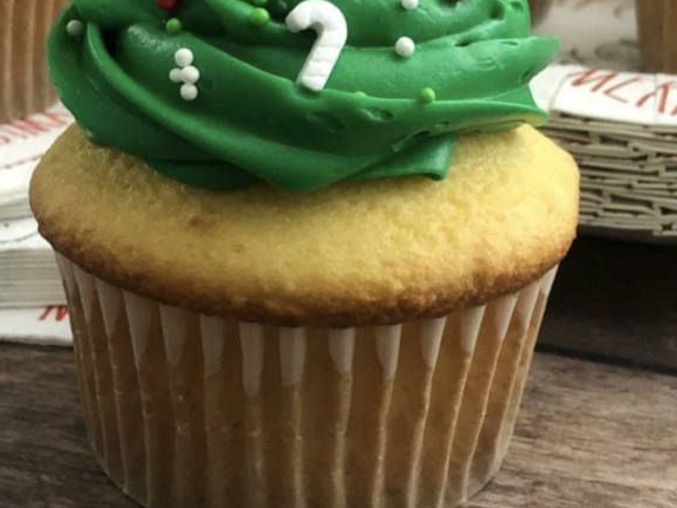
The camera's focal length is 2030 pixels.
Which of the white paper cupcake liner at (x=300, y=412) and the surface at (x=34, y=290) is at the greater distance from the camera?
The surface at (x=34, y=290)

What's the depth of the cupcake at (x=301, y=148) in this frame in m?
Around 0.26 m

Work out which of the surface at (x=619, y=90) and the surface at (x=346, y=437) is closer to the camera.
The surface at (x=346, y=437)

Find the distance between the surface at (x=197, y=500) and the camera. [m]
Around 0.28 m

